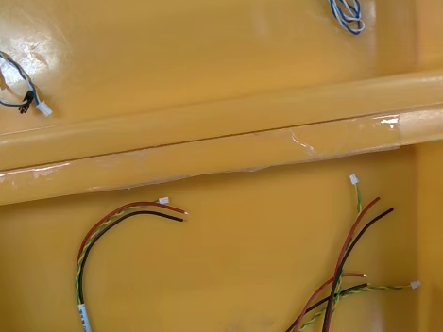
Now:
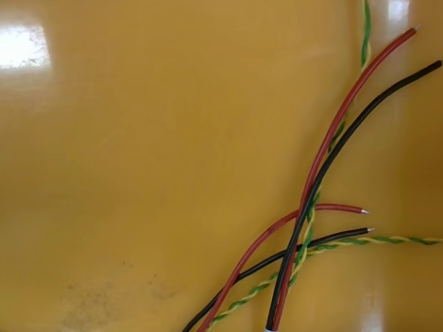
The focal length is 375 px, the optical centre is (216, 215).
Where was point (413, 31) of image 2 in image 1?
[379, 198]
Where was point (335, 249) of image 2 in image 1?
[352, 294]
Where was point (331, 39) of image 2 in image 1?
[343, 202]
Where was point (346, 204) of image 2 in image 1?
[355, 273]
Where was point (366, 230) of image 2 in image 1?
[366, 284]
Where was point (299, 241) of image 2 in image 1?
[335, 292]
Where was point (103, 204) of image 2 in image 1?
[239, 280]
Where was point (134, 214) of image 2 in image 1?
[254, 284]
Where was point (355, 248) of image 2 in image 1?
[362, 293]
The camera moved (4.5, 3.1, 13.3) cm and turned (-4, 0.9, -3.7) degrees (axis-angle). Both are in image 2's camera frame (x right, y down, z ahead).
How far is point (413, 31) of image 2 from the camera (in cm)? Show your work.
Match in image 1: (379, 198)
Lens distortion: small
With the camera's turn undone = (379, 198) rotated by (4, -0.9, 3.7) degrees = (374, 182)
Parallax in y = 182 − 31 = 151 px
Pixels from centre = 182 − 215 = -33 px
Depth = (focal length × move down − pixels from centre × move ahead) / parallax = (375 × 3.1 − (-33) × 13.3) / 151 = (1162.5 − (-438.9)) / 151 = 1601.4 / 151 = 10.6 cm
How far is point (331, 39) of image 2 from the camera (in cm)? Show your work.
Match in image 1: (343, 202)
Lens distortion: small
With the camera's turn undone = (343, 202) rotated by (4, -0.9, 3.7) degrees = (338, 184)
Parallax in y = 184 − 39 = 145 px
Pixels from centre = 184 − 215 = -31 px
Depth = (focal length × move down − pixels from centre × move ahead) / parallax = (375 × 3.1 − (-31) × 13.3) / 145 = (1162.5 − (-412.3)) / 145 = 1574.8 / 145 = 10.9 cm
